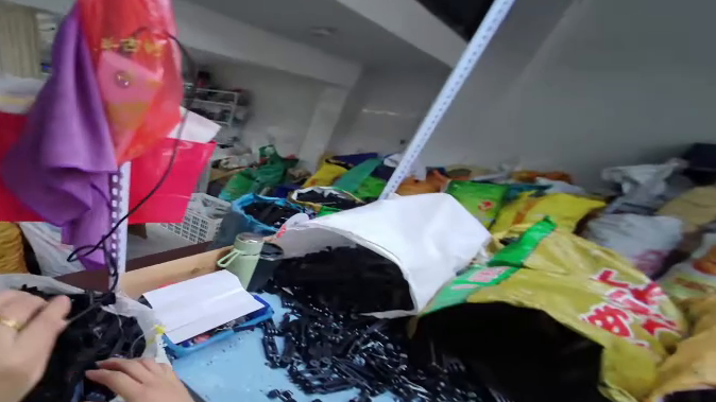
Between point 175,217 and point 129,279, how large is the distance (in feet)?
0.747

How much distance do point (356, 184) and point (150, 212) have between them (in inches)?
99.62

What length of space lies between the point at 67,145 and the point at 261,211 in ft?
2.860

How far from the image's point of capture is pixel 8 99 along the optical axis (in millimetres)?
312

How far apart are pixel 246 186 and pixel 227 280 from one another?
11.001 feet

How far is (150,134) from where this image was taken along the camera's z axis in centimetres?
40.7

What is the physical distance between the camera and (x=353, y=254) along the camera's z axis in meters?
1.111

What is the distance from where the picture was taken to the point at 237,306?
619 millimetres

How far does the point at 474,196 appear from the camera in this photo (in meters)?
3.074

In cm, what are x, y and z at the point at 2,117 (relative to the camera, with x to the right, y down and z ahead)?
(-38.0, -14.4, 29.7)

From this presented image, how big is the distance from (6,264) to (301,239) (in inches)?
75.97

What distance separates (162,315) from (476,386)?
618 mm

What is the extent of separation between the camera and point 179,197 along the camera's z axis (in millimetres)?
522

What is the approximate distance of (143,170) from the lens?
0.466 metres

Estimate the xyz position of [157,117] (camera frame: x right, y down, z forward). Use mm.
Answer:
(-235, -148, 402)

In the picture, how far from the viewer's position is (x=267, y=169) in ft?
13.102

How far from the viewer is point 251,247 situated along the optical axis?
28.92 inches

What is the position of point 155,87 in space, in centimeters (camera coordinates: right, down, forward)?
(-21.3, -17.4, 36.6)
